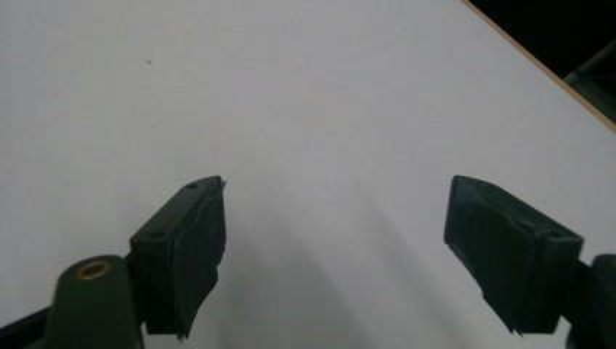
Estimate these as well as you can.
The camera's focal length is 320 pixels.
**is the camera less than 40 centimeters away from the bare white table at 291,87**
Yes.

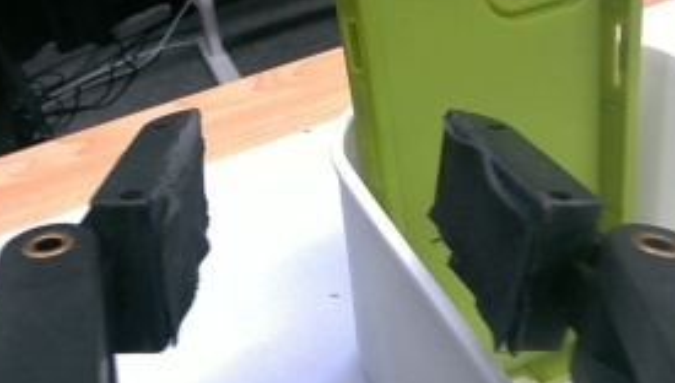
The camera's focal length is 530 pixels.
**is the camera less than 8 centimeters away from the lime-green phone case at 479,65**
No.

